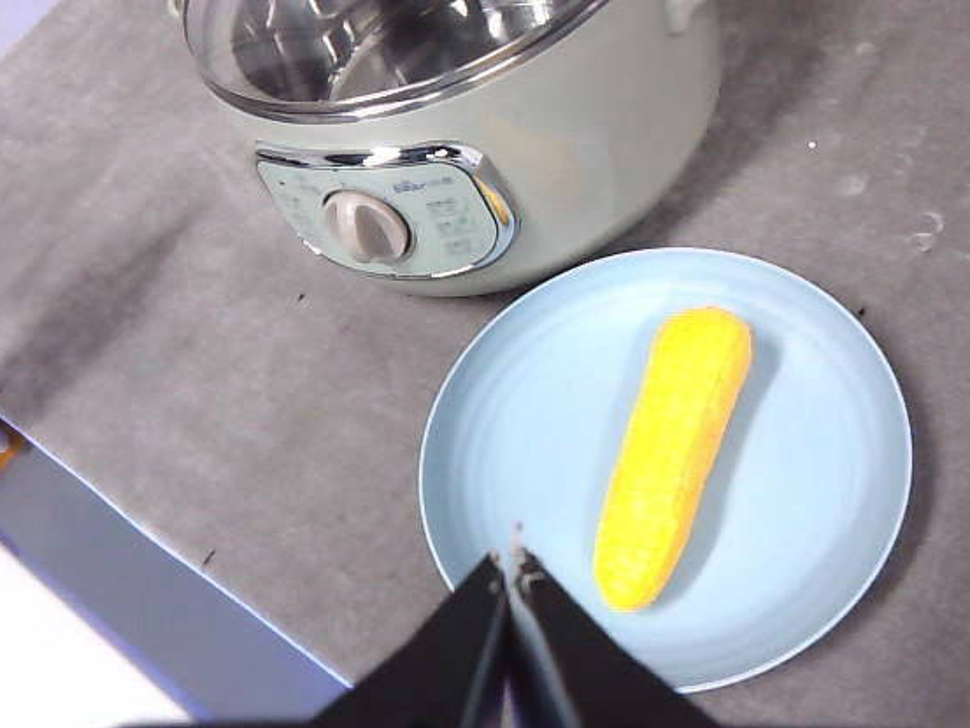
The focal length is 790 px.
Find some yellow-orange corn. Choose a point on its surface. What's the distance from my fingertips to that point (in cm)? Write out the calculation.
Where the fingertips would meet: pixel (509, 571), depth ≈ 13.4 cm
Yellow-orange corn: pixel (672, 449), depth ≈ 30.7 cm
Forward = object depth - fingertip depth = 30.7 - 13.4 = 17.3 cm
Right of the fingertips ≈ 6.3 cm
Down from the fingertips ≈ -1.4 cm
Distance = √(forward² + right² + down²) = √(17.3² + 6.3² + (-1.4)²) = 18.5 cm
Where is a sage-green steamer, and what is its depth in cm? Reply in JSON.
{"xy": [463, 123], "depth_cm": 31.0}
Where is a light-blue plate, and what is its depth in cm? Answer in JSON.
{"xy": [830, 441], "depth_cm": 32.6}
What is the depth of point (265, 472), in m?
0.411
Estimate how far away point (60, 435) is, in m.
0.467
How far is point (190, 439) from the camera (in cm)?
43.7
